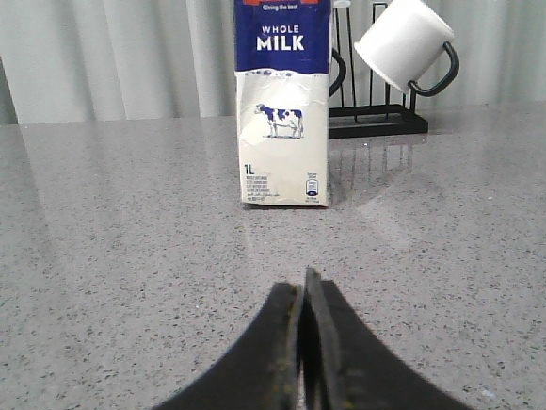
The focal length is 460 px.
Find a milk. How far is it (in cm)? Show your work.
Location: (283, 46)
Edges: (236, 102), (327, 102)
Size in pixels = 327 − 236 = 91 px
Physical size ≈ 7.1 cm
Depth = focal length × physical size ÷ size in pixels = 460 × 7.1 ÷ 91 = 35.9 cm
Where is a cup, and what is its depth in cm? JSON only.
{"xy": [409, 35], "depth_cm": 52.9}
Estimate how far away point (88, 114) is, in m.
0.76
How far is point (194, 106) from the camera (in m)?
0.77
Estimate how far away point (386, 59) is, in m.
0.55
